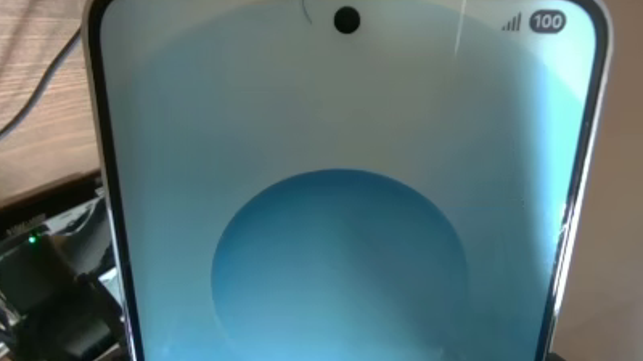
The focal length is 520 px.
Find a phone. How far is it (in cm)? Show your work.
Location: (346, 116)
Endpoints: (113, 226), (574, 226)
Span in pixels = 574 - 113 = 461 px
True span: about 7.0 cm
Distance from the camera = focal length * true span / span in pixels = 520 * 7.0 / 461 = 7.9 cm
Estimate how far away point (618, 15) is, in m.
0.743
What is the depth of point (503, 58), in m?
0.071
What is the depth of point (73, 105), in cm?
35.7
